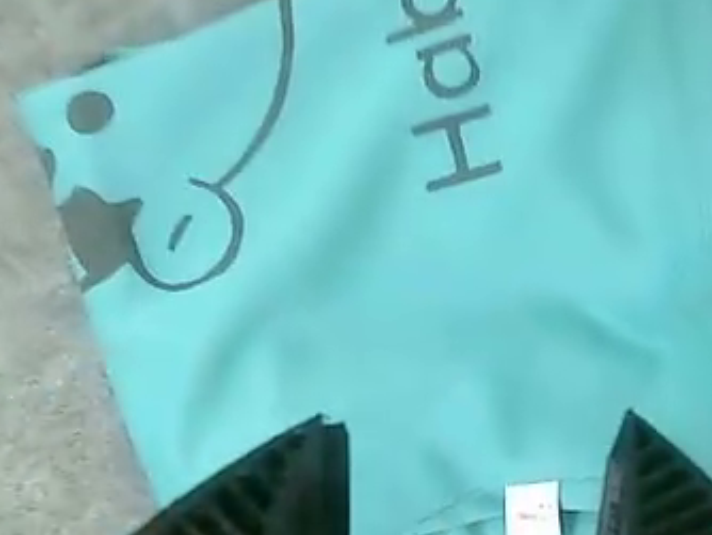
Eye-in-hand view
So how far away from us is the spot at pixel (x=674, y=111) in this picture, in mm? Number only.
211
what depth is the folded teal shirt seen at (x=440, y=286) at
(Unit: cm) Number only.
22.5
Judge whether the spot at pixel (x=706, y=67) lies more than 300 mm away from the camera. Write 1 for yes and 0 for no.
0
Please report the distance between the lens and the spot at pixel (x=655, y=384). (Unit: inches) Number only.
8.5
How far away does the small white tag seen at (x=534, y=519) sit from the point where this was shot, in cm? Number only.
22.2
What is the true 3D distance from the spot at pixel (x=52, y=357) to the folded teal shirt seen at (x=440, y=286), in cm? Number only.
10.2
